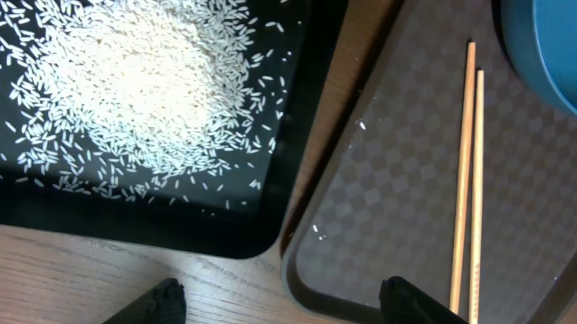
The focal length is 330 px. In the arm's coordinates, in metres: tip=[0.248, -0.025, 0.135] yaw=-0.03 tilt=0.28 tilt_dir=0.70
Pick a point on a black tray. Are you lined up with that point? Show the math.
Black tray: pixel (235, 233)
Where the gripper would land: (236, 174)
Error right in the image: about -0.003 m
Error up in the image: about -0.042 m
Image right, in the arm's axes = (cos(yaw), sin(yaw)) = (cos(-0.03), sin(-0.03)) = (1.000, -0.030)
Image up, in the arm's axes = (-sin(yaw), cos(yaw)) = (0.030, 1.000)
Move = error right * image right + error up * image up = -0.003 * (1.000, -0.030) + (-0.042) * (0.030, 1.000) = (-0.004, -0.042) m
Target = tip + move = (0.248, -0.025) + (-0.004, -0.042) = (0.244, -0.067) m
Length of the move = sqrt((-0.004)^2 + (-0.042)^2) = 0.042 m
Lined up (within 0.02 m)? 0.042 >= 0.02, so no
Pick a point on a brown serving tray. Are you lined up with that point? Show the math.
Brown serving tray: pixel (374, 233)
Where the gripper would land: (236, 174)
Error right in the image: about 0.111 m
Error up in the image: about -0.055 m
Image right, in the arm's axes = (cos(yaw), sin(yaw)) = (cos(-0.03), sin(-0.03)) = (1.000, -0.030)
Image up, in the arm's axes = (-sin(yaw), cos(yaw)) = (0.030, 1.000)
Move = error right * image right + error up * image up = 0.111 * (1.000, -0.030) + (-0.055) * (0.030, 1.000) = (0.109, -0.058) m
Target = tip + move = (0.248, -0.025) + (0.109, -0.058) = (0.357, -0.083) m
Length of the move = sqrt(0.109^2 + (-0.058)^2) = 0.123 m
Lined up (within 0.02 m)? 0.123 >= 0.02, so no
